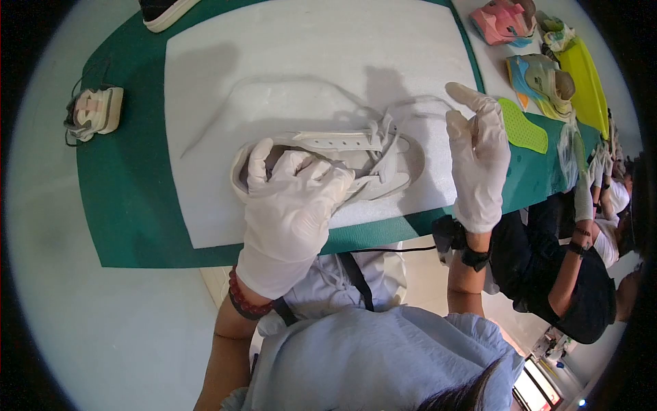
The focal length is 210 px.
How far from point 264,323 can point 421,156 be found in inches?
16.89

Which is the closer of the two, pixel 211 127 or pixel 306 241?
pixel 306 241

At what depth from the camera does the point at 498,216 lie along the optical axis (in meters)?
0.173

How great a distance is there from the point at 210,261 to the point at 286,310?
6.80 inches

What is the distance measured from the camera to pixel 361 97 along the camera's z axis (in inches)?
9.85

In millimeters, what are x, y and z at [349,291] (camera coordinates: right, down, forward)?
(43, 165, 375)

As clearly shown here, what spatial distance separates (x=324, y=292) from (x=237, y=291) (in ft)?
0.718

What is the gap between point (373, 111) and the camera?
0.257 meters

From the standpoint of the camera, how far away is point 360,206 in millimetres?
289

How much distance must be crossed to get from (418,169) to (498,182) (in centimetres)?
10.9

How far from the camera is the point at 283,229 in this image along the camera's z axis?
0.540ft

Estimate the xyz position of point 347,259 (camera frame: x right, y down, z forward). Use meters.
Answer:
(0.043, 0.117, 0.439)

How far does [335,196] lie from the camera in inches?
7.13

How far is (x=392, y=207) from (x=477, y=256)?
0.141 meters

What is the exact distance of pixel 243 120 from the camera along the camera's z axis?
246mm

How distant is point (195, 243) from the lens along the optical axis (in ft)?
0.932

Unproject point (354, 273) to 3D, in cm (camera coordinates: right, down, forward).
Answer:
(5.5, 14.0, 41.2)

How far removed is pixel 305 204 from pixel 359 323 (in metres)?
0.183

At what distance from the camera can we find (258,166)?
0.605ft
